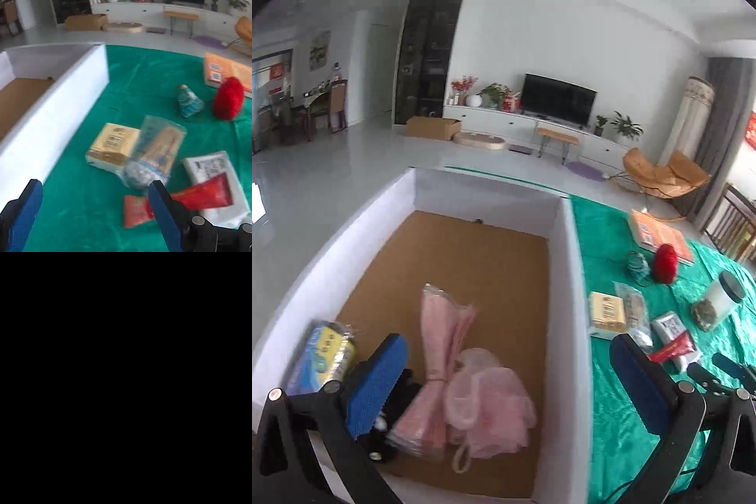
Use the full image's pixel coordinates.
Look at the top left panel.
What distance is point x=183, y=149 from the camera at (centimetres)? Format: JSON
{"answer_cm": 27.3}
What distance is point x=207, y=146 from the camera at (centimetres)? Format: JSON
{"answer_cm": 27.6}
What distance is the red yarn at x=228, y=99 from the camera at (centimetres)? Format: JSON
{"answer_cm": 30.5}
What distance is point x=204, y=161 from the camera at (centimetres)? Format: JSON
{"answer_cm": 23.8}
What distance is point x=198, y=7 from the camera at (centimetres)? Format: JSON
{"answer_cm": 222.7}
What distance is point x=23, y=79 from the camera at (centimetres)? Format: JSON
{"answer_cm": 45.7}
